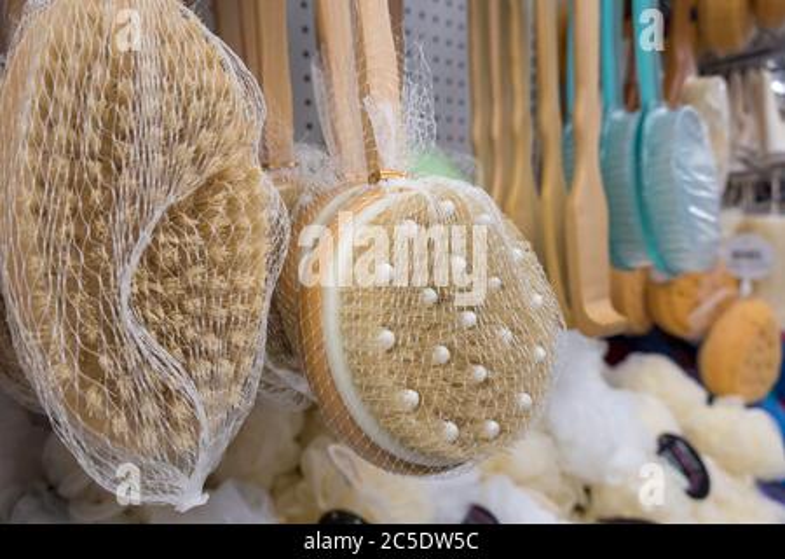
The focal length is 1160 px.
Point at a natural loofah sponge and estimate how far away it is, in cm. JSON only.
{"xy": [742, 351], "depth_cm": 127.2}
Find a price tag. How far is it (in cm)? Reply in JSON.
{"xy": [749, 257], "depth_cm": 135.6}
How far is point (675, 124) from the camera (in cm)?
104.7
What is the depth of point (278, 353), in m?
0.81
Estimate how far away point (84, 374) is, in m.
0.70
